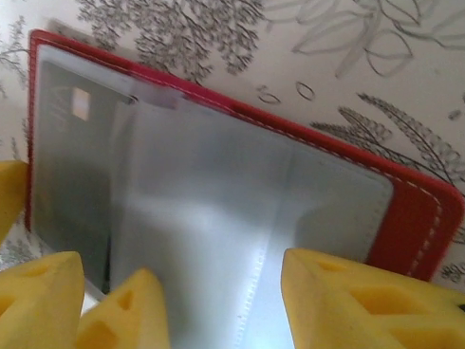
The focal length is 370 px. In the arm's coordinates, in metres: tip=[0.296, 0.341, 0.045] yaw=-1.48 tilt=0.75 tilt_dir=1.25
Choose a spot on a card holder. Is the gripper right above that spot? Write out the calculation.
Card holder: at (413, 211)
Spot straight below the gripper: (229, 237)
Offset right in the image ≈ 0.045 m
Offset up in the image ≈ 0.017 m
Image right, in the arm's axes = (cos(yaw), sin(yaw)) = (cos(-1.48), sin(-1.48)) = (0.091, -0.996)
Image up, in the arm's axes = (-sin(yaw), cos(yaw)) = (0.996, 0.091)
Move = offset right × image right + offset up × image up = 0.045 × (0.091, -0.996) + 0.017 × (0.996, 0.091) = (0.021, -0.043) m
Goal = tip + move = (0.296, 0.341) + (0.021, -0.043) = (0.317, 0.298) m
Length of the move = √(0.021² + (-0.043)²) = 0.048 m
Lined up (within 0.02 m)? 0.048 ≥ 0.02, so no
